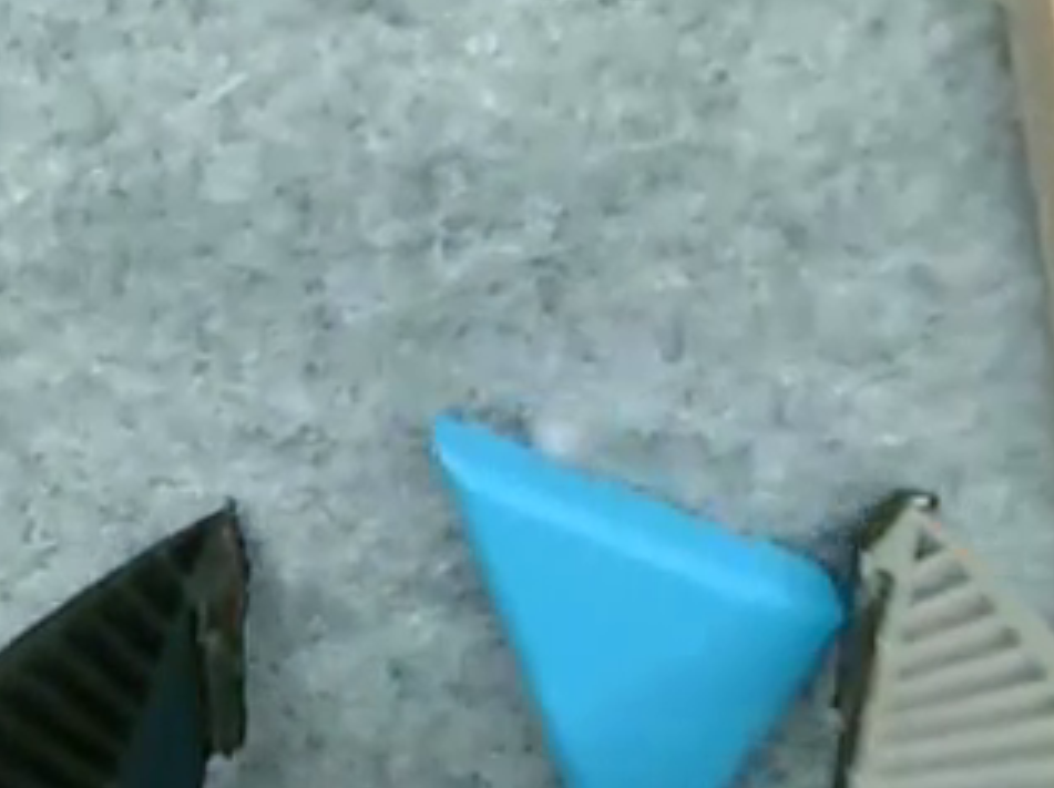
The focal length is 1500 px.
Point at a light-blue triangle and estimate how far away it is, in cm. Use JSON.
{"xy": [666, 633], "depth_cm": 11.4}
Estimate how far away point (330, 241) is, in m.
0.111
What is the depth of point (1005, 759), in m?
0.090
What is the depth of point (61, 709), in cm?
10.2
